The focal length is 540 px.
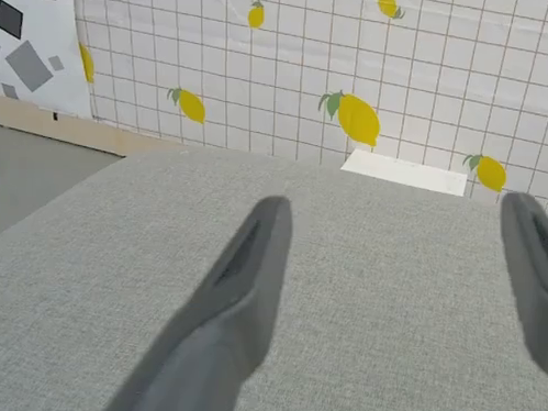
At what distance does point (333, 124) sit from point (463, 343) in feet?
2.49

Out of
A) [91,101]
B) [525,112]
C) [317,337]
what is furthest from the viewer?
[91,101]

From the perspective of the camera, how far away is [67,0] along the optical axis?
1.11m

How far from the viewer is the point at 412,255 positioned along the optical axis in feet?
1.20

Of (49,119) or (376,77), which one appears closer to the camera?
(376,77)

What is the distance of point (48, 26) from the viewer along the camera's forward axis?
116.0cm

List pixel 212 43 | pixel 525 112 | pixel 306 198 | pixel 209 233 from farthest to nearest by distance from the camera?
1. pixel 212 43
2. pixel 525 112
3. pixel 306 198
4. pixel 209 233

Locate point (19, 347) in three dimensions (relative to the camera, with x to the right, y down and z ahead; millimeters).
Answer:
(-128, 72, 304)

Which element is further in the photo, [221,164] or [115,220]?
[221,164]

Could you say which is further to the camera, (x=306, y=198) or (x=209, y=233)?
(x=306, y=198)

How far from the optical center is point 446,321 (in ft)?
1.01

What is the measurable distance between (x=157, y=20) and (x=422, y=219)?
808 mm

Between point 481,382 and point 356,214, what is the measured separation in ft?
0.57

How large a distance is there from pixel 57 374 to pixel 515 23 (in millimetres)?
797

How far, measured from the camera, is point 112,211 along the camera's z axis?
426 millimetres

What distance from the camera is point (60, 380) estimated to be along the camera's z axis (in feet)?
0.93

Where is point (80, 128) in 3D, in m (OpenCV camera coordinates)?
(-0.419, -0.174, 1.268)

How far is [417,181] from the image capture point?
0.92m

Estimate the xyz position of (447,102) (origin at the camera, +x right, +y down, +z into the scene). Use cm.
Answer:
(30.2, -18.1, 90.2)

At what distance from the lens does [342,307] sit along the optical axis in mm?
322

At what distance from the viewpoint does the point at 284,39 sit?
0.97 meters

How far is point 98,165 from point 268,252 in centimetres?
119.8

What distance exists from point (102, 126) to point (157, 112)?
0.15 m
